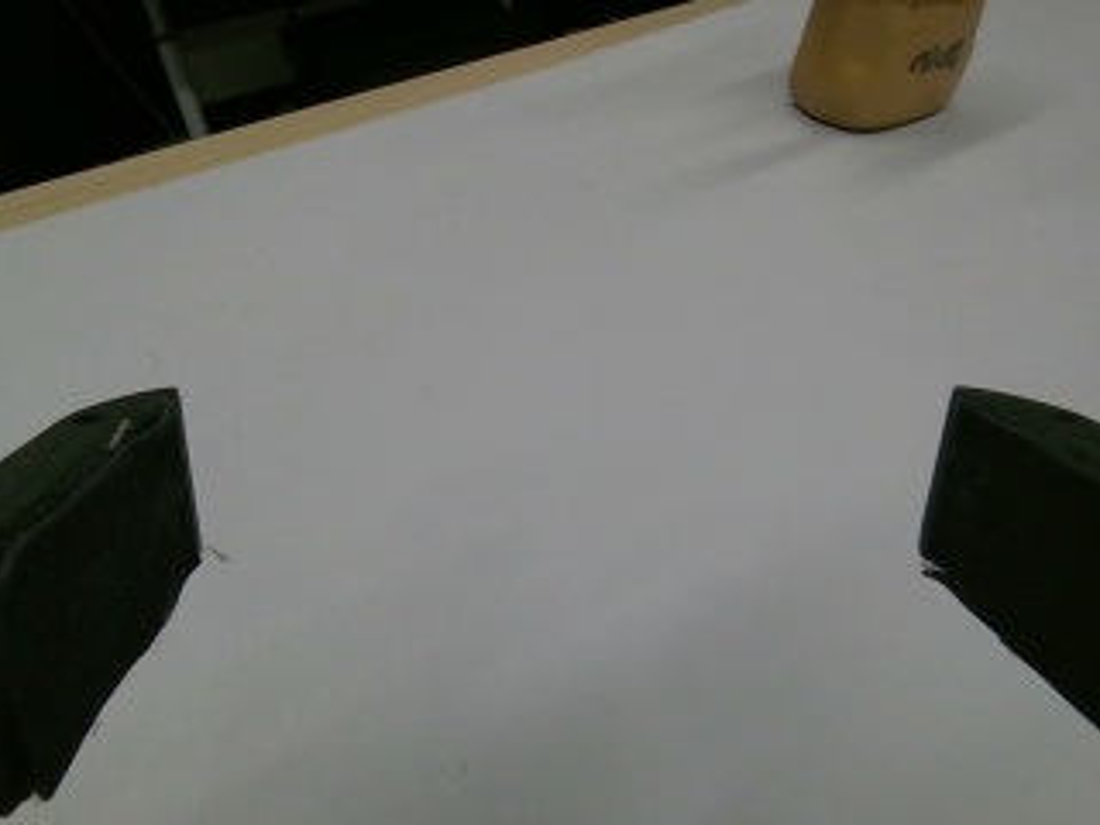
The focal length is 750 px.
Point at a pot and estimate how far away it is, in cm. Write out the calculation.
Pixel: (888, 60)
Edges: (792, 67), (964, 67)
Size in pixels = 964 − 792 = 172 px
Actual size ≈ 8.0 cm
Distance = focal length × actual size ÷ size in pixels = 750 × 8.0 ÷ 172 = 34.9 cm
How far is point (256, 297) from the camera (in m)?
0.30
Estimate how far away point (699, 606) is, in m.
0.19
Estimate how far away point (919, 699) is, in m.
0.17
